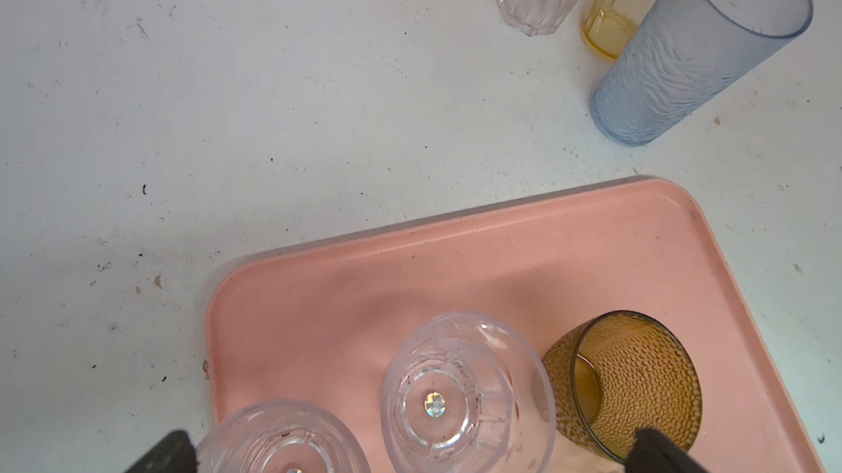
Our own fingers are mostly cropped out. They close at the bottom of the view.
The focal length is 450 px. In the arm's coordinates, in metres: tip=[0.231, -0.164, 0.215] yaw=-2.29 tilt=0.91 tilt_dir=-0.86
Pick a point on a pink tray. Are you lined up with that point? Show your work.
Pink tray: pixel (312, 315)
Going straight down, the gripper lands at: (363, 445)
Offset right in the image ≈ -0.029 m
Offset up in the image ≈ 0.071 m
Image right, in the arm's axes = (cos(yaw), sin(yaw)) = (cos(-2.29), sin(-2.29)) = (-0.659, -0.752)
Image up, in the arm's axes = (-sin(yaw), cos(yaw)) = (0.752, -0.659)
Move = offset right × image right + offset up × image up = -0.029 × (-0.659, -0.752) + 0.071 × (0.752, -0.659) = (0.073, -0.025) m
Target = tip + move = (0.231, -0.164) + (0.073, -0.025) = (0.304, -0.189) m
Length of the move = √(0.073² + (-0.025)²) = 0.077 m
Lined up (within 0.02 m)? 0.077 ≥ 0.02, so no
